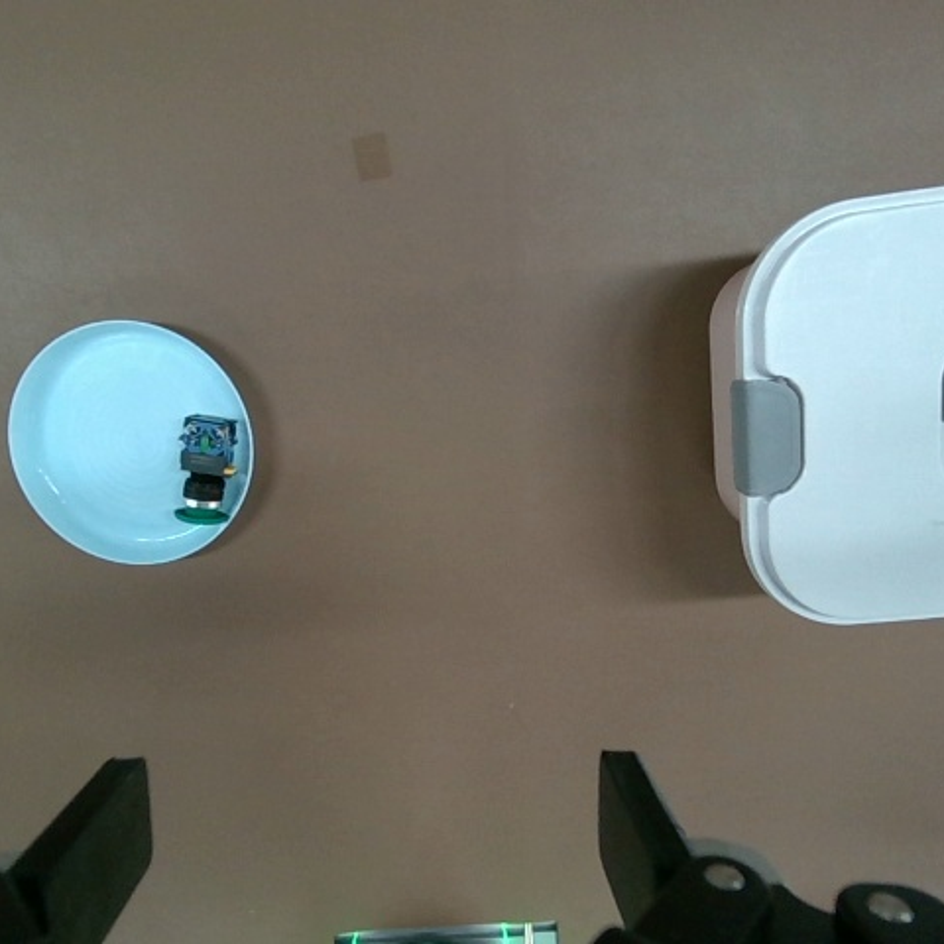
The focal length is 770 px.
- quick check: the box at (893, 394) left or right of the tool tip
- Right
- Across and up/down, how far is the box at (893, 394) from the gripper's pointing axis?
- Right 10.3 in / up 3.4 in
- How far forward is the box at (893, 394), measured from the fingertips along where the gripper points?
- About 9.9 in
